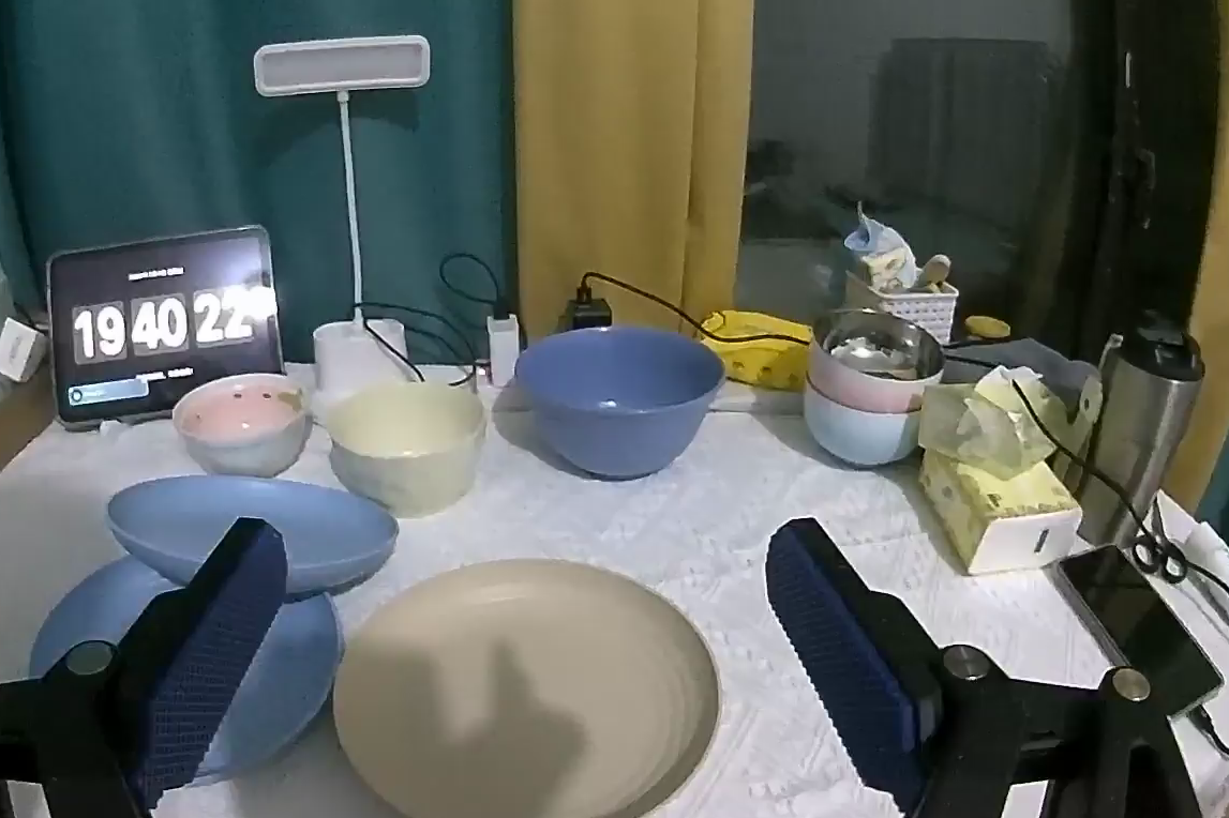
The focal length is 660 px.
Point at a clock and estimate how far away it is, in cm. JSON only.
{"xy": [160, 317], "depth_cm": 58.3}
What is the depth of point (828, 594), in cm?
8.5
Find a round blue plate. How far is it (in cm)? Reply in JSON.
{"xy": [285, 688], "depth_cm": 29.7}
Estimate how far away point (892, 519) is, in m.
0.422
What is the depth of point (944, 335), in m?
0.562
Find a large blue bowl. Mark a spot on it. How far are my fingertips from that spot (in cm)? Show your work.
Where the fingertips would meet: at (529, 518), depth: about 12.9 cm
Large blue bowl: at (642, 389), depth: about 57.4 cm
Forward = object depth - fingertip depth = 57.4 - 12.9 = 44.5 cm
Right of the fingertips: about 10.3 cm
Down from the fingertips: about 1.0 cm
Distance = sqrt(forward^2 + right^2 + down^2) = sqrt(44.5^2 + 10.3^2 + 1.0^2) = 45.7 cm
